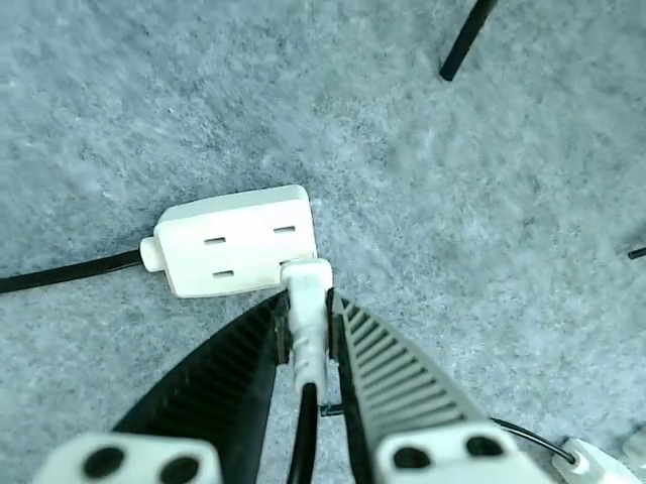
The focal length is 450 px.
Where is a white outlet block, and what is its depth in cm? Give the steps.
Location: (233, 243)
Edges: (142, 259), (313, 230)
Apparent size = √((313 - 142)² + (259 - 230)²) = 173 px
Actual size ≈ 5.6 cm
Depth = focal length · actual size / apparent size = 450 · 5.6 / 173 = 14.6 cm
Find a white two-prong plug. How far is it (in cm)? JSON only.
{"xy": [305, 287], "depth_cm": 13.5}
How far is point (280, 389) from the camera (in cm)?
19.3
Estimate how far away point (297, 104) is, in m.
0.148
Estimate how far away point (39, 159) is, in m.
0.141
